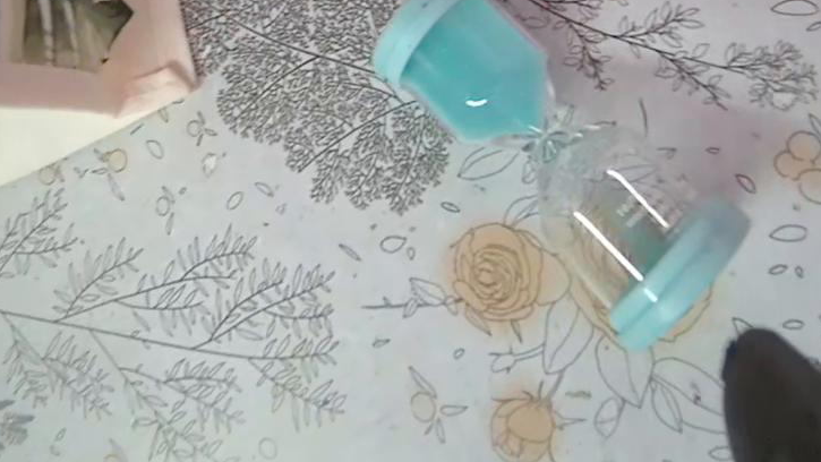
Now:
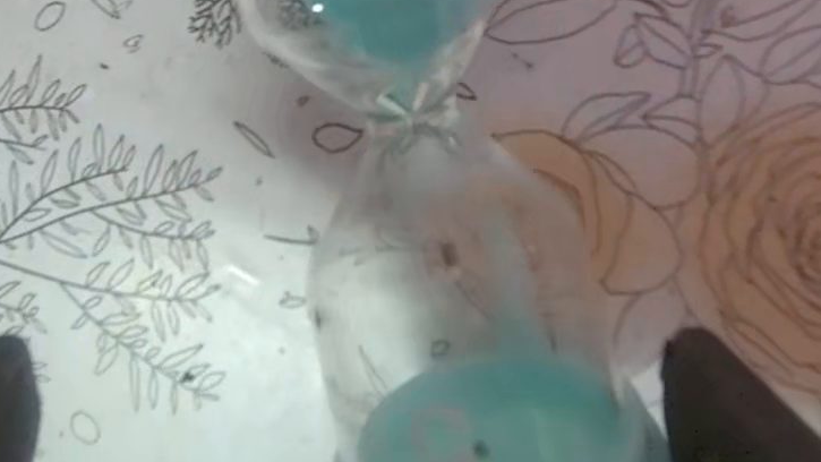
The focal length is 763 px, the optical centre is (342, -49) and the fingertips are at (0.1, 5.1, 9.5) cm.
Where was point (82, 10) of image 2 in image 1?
[252, 195]
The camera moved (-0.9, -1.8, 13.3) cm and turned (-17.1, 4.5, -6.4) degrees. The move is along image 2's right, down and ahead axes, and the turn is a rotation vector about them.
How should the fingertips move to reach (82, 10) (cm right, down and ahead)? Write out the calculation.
Same point in image 1: (252, 195)
Lens distortion: small
Corrected for the turn = (252, 195) rotated by (17.1, -4.5, 6.4) degrees = (182, -53)
Shift in x = 182 - 82 = 100 px
Pixels from centre = 182 - 342 = -160 px
Depth = (focal length · move right - pixels from centre · move ahead) / shift = (763 · (-0.9) - (-160) · 13.3) / 100 = (-686.7 - (-2128)) / 100 = 1441.3 / 100 = 14.4 cm
Right of the camera = (x - centre x) · depth / focal length = (82 - 342) · 14.4 / 763 = -4.9 cm
Down from the camera = (y - centre y) · depth / focal length = (10 - (-49)) · 14.4 / 763 = 1.1 cm
From the fingertips = (right, down, depth) - fingertips = (-4.9, 1.1, 14.4) - (0.1, 5.1, 9.5) = (-5.0, -4.0, 4.9) cm
Between the fingers? no
